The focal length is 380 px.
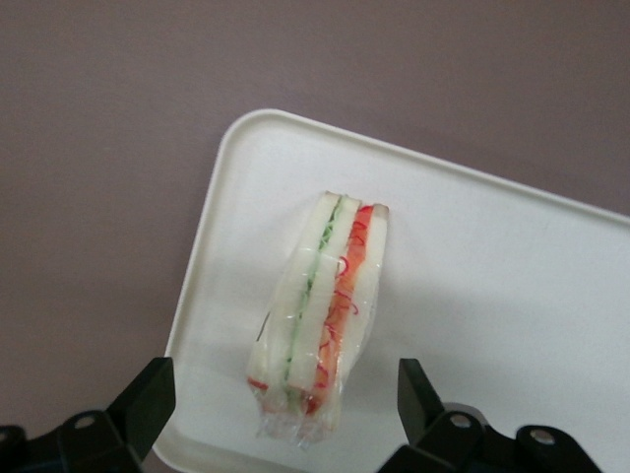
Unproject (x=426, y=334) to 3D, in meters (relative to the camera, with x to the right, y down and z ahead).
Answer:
(0.079, 0.067, 0.275)

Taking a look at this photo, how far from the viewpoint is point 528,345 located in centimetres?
27.6

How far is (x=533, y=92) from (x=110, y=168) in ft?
0.98

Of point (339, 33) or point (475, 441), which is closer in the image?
point (475, 441)

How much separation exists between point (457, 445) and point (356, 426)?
0.21 m

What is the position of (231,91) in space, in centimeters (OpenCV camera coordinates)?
(-5.9, -10.4, 26.4)

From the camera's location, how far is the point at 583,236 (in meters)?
0.27

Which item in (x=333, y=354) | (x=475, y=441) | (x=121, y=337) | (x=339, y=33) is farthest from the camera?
(x=121, y=337)

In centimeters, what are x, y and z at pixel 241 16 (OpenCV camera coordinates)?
(-5.2, -15.4, 25.9)

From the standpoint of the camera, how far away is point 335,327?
0.661ft

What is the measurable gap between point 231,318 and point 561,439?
0.719 feet

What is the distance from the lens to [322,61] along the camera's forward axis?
261mm

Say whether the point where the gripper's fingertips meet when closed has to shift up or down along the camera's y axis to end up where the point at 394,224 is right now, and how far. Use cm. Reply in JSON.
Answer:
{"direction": "up", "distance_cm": 6.5}

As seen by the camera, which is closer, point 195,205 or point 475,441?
point 475,441

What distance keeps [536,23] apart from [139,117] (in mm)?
280

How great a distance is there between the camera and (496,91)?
10.26 inches

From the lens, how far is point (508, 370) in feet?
0.91

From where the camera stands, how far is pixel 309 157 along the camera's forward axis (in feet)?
0.87

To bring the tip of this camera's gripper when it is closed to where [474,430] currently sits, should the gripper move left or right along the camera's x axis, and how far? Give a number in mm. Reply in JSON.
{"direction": "right", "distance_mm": 54}

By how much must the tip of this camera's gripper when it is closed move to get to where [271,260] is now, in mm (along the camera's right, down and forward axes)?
(-21, -39, 108)

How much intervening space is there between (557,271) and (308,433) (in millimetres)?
207

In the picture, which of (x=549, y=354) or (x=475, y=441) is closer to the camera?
(x=475, y=441)

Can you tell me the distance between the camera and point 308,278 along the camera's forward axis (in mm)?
216

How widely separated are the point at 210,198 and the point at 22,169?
14.0cm

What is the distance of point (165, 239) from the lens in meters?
0.27

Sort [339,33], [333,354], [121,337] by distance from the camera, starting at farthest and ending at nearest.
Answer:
1. [121,337]
2. [339,33]
3. [333,354]

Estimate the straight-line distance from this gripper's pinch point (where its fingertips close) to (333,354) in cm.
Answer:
3.5
